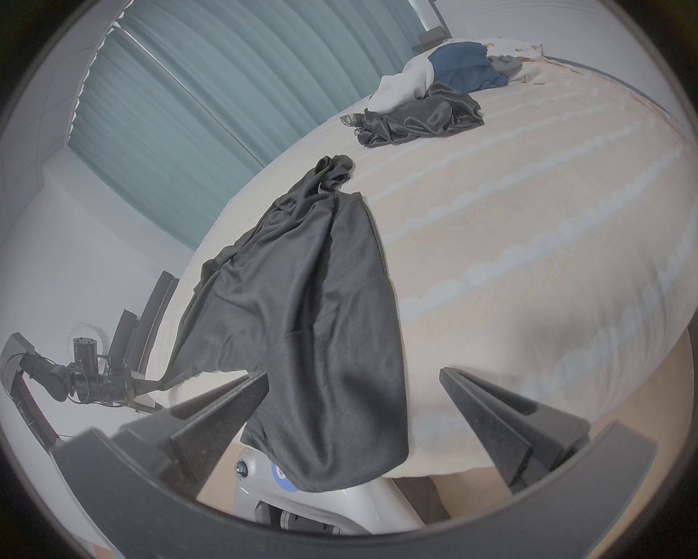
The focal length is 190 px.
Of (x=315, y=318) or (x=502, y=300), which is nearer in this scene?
(x=502, y=300)

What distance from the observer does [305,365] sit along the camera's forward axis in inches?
5.60

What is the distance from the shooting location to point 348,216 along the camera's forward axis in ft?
0.719

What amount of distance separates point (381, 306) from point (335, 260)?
77 mm

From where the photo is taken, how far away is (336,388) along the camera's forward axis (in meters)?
0.120

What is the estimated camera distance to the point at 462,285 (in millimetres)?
114

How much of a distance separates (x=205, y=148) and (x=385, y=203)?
1970 mm

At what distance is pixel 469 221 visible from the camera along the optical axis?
0.134 m

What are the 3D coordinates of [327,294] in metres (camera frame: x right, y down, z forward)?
(-0.019, 0.014, 0.172)

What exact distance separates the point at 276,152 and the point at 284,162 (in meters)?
0.876

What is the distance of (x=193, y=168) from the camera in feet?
4.317

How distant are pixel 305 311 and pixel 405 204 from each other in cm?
14.9

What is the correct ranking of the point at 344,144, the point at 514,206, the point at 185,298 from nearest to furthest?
the point at 514,206 → the point at 344,144 → the point at 185,298

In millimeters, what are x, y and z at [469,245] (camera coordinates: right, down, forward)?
(90, -26, 125)

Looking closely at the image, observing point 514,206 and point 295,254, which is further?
point 295,254

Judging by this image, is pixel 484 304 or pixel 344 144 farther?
pixel 344 144

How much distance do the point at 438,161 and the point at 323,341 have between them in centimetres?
23.9

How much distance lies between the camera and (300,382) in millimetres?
135

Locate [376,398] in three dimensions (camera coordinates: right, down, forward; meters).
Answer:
(0.017, 0.072, 0.103)

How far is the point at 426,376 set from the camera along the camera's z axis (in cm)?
9.9

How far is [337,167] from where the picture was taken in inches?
11.16

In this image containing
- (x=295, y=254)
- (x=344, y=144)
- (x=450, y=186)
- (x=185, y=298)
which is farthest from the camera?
(x=185, y=298)

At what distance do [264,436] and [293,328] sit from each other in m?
0.104
